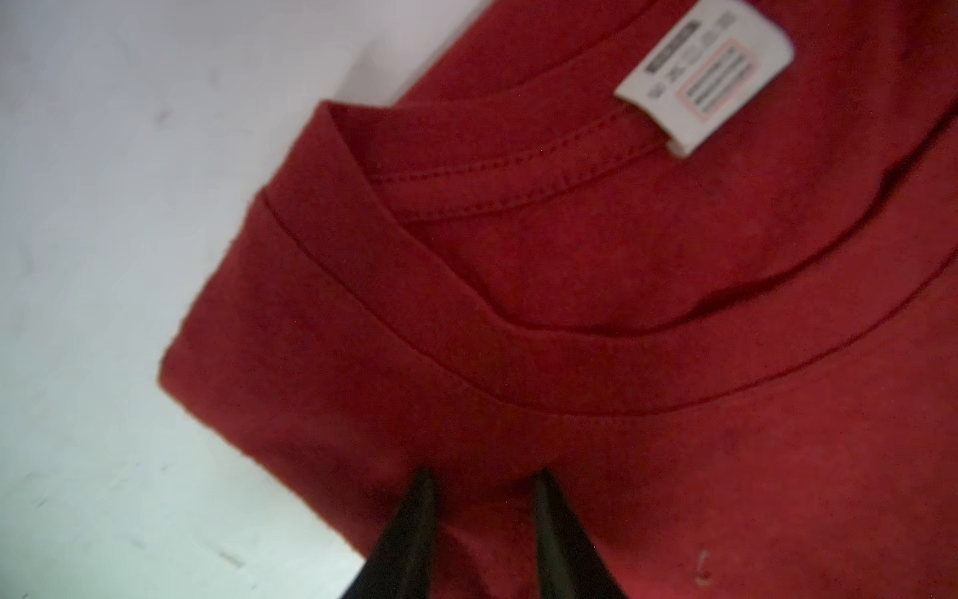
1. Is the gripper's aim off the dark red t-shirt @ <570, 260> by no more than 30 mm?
no
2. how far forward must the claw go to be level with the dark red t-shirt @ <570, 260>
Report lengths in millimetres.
13
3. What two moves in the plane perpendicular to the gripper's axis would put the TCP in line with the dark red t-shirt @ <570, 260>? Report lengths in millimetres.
right: 21 / up: 59
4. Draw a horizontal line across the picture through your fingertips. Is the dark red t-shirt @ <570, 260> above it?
yes
